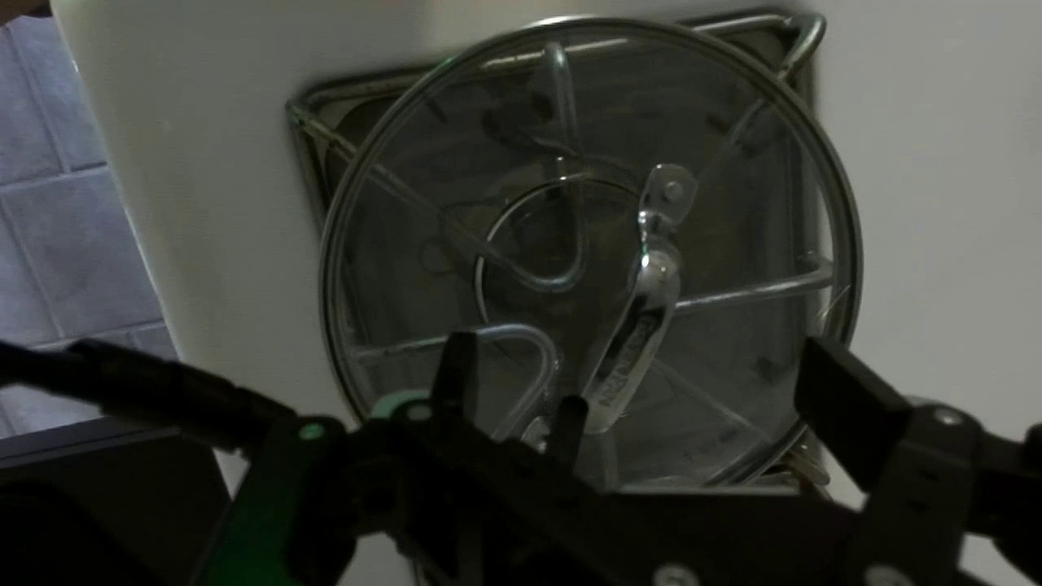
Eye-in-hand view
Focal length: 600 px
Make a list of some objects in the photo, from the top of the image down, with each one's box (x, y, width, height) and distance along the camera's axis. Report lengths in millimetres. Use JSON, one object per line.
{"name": "white gas stove", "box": [54, 0, 988, 435], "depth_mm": 260}
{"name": "glass pot lid", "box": [322, 18, 538, 471], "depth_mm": 255}

